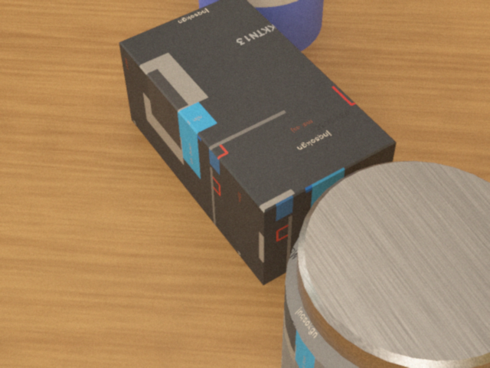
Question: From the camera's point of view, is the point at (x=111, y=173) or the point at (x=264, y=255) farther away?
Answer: The point at (x=111, y=173) lies farther out.

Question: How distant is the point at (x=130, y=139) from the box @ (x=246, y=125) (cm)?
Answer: It comes to 9.8 centimeters.

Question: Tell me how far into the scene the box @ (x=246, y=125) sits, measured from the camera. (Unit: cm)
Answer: It's about 38.9 centimeters away.

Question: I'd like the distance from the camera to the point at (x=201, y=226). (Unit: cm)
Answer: 42.4 centimeters from the camera.

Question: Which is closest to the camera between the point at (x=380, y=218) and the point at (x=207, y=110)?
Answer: The point at (x=380, y=218), I think.

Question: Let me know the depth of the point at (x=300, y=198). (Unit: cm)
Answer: Maybe 36.7 centimeters.

